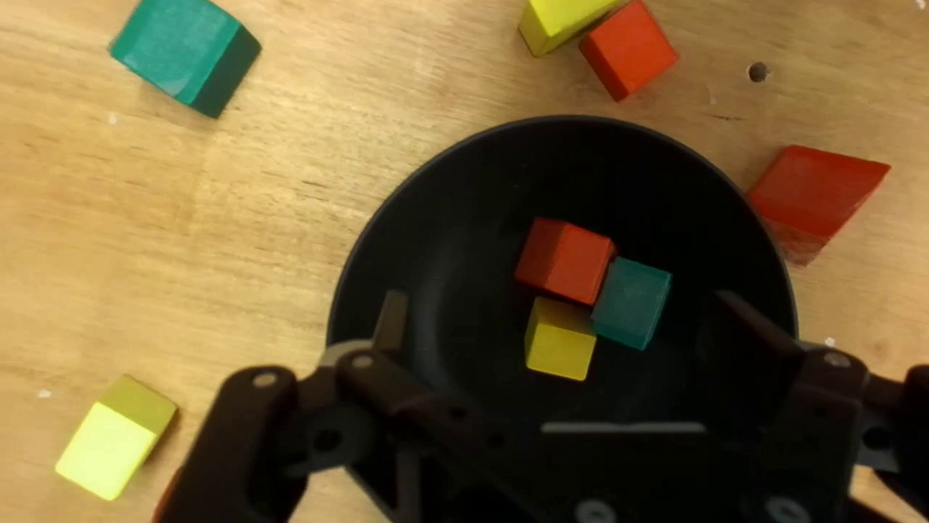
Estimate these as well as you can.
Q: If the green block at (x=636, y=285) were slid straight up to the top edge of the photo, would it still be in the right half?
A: yes
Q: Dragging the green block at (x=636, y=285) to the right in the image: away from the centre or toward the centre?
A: away from the centre
